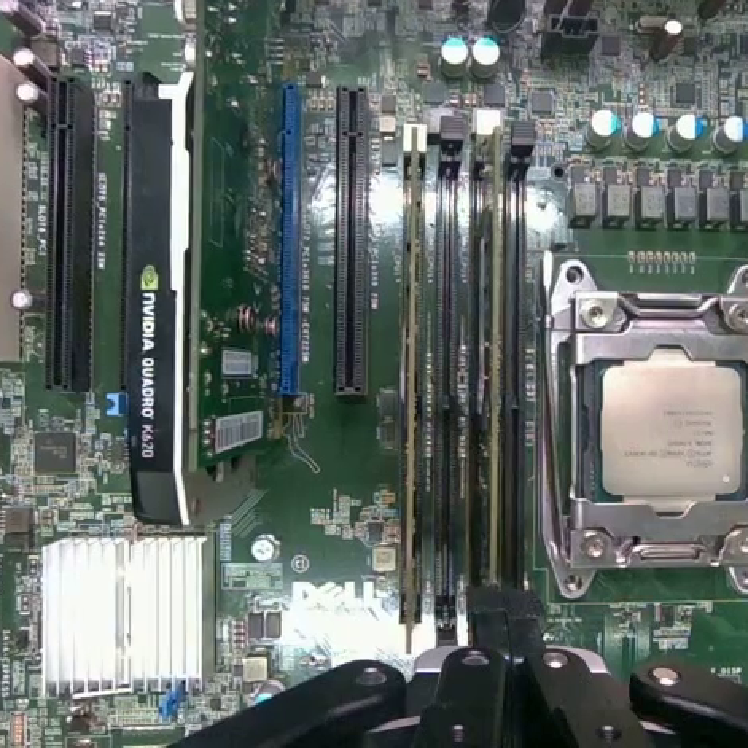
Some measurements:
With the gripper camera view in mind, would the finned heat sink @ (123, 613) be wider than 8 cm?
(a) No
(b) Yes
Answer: a
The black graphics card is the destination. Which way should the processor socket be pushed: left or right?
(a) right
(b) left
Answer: b
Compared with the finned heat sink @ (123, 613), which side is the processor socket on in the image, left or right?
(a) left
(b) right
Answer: b
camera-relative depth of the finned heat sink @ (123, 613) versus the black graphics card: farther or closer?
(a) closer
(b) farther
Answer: b
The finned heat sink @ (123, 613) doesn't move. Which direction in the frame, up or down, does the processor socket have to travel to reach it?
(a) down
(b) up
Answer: a
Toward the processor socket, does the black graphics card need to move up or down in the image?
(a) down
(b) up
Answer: a
